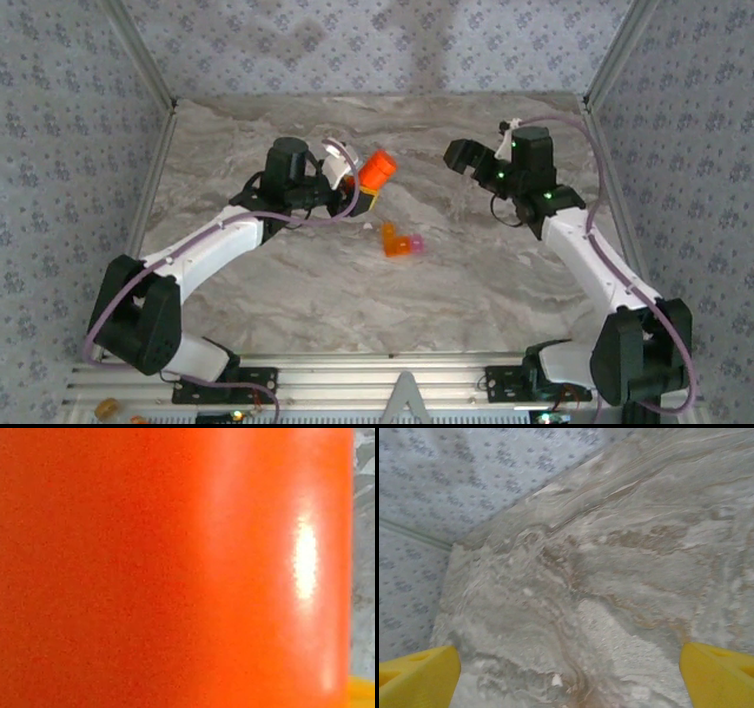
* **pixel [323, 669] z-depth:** 63 millimeters
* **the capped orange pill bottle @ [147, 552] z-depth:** 53 millimeters
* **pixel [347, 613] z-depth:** 69 millimeters
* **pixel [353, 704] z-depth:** 80 millimeters
